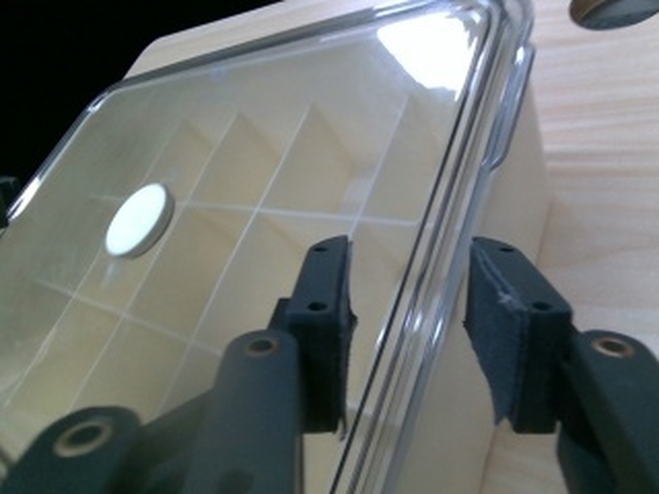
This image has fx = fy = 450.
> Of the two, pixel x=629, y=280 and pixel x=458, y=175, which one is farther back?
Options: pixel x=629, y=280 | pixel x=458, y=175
pixel x=629, y=280
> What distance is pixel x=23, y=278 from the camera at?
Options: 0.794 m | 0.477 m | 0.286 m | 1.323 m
0.286 m
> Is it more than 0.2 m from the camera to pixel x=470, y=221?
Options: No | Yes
No
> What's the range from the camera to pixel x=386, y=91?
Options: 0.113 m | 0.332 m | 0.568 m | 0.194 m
0.194 m
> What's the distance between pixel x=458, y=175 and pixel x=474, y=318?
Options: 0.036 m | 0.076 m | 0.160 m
0.036 m
